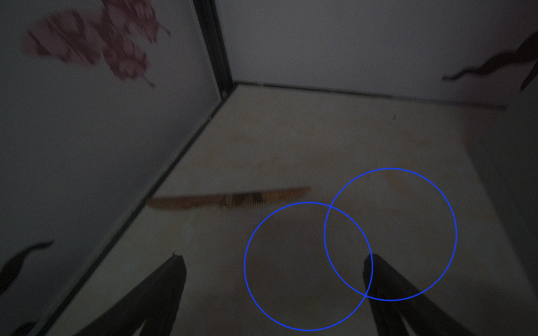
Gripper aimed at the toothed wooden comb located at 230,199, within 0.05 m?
No.
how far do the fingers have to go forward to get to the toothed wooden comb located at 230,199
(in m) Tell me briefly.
About 0.137 m, forward only.
